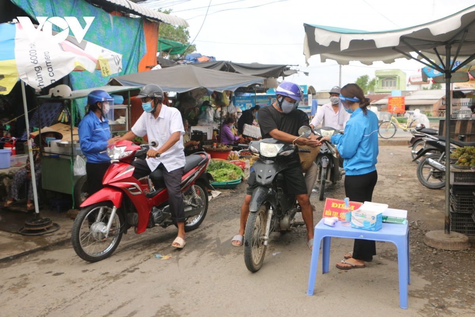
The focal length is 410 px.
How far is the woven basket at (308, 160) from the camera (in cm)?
513.3
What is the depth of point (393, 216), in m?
3.623
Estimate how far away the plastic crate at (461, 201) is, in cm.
521.1
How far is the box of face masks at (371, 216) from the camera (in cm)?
340.8
